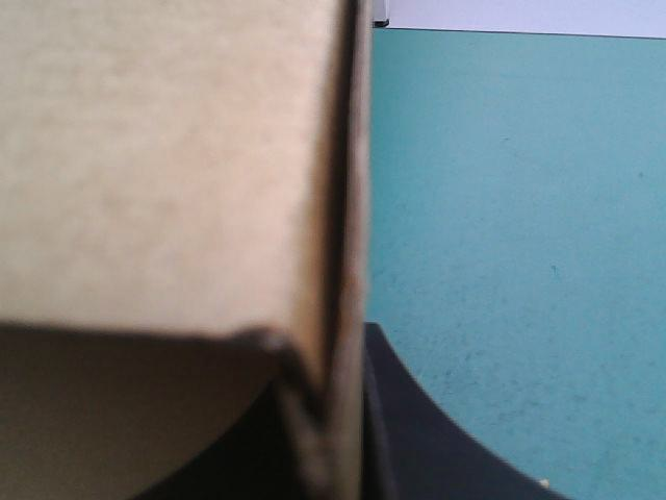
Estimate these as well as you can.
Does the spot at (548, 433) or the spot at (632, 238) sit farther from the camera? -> the spot at (632, 238)
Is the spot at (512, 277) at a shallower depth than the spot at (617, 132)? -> yes
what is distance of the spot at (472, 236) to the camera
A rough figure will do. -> roughly 29 centimeters
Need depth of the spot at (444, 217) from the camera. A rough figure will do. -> roughly 30 centimeters
